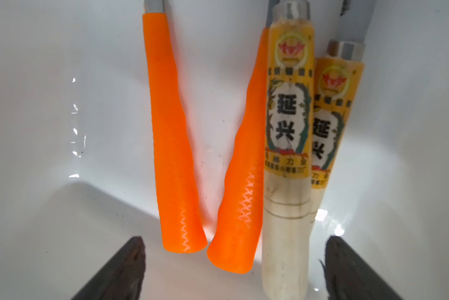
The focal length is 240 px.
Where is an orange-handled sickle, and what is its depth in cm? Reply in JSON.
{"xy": [184, 237], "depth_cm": 14.8}
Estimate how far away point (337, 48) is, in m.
0.114
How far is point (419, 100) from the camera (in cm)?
12.2
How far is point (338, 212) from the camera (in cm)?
15.0
